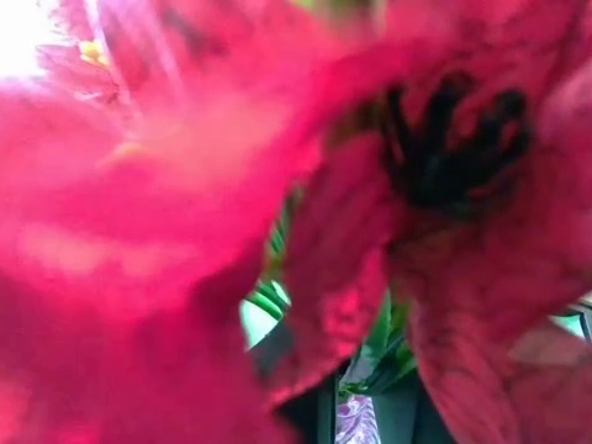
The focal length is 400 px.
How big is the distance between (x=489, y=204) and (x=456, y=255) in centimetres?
1.0

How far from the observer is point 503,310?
2.40 inches

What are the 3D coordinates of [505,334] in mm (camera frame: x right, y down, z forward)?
(32, 17, 60)

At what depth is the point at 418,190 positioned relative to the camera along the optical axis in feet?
0.226

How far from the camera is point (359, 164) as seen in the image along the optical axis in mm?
66

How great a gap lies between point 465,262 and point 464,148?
19 millimetres

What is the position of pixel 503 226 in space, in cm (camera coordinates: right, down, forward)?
(3.4, 0.1, 6.4)

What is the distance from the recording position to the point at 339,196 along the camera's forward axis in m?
0.067

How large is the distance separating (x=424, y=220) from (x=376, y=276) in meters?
0.014

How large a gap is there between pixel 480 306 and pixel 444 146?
0.027 meters

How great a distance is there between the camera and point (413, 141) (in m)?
0.066

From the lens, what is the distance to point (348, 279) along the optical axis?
0.072 metres

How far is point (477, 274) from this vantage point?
64 mm

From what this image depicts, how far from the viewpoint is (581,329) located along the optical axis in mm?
361

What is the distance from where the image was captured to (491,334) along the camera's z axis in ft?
0.199

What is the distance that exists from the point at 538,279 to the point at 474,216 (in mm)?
14

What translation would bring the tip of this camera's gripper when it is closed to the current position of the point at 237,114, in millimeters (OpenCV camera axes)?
(-25, -33, -51)

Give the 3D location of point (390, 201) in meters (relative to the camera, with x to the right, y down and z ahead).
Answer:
(0.017, -0.004, 0.069)
